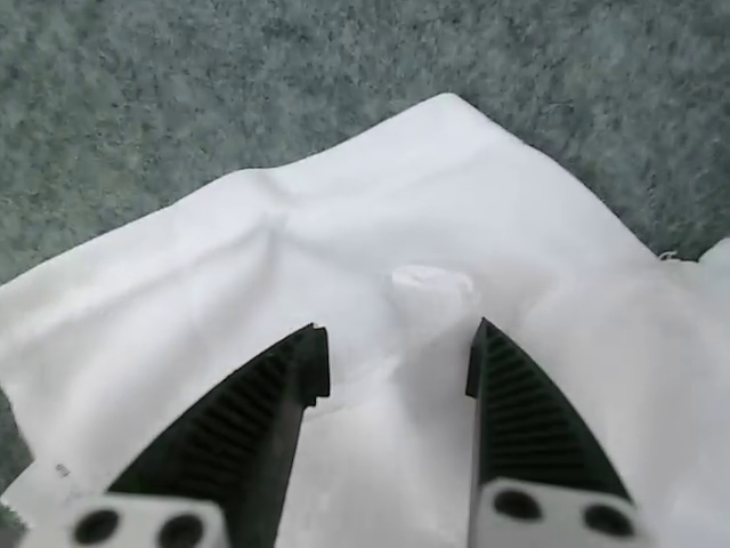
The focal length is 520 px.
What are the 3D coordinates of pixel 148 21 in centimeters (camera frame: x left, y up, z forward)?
(5.3, 6.2, 13.2)

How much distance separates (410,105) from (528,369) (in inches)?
2.80

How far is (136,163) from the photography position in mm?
143

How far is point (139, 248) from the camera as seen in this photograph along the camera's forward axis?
0.493ft

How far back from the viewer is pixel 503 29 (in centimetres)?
12.7

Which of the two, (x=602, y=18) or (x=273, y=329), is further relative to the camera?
(x=273, y=329)

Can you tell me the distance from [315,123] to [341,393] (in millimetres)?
80

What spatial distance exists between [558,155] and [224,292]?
0.10 meters

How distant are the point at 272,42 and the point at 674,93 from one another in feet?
0.33

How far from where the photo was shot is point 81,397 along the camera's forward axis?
0.16 m

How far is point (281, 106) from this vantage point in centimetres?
13.6

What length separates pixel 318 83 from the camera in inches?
5.26

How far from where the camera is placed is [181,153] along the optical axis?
142 mm

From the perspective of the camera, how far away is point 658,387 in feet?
0.49

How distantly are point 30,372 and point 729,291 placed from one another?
0.20 m

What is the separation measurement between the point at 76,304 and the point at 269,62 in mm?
92

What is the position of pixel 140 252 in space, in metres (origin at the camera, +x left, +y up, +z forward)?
(0.063, 0.004, 0.151)

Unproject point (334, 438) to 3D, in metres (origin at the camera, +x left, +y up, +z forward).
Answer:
(0.008, -0.054, 0.165)

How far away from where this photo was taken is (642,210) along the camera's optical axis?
0.451 feet

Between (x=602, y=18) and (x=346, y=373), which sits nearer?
(x=602, y=18)
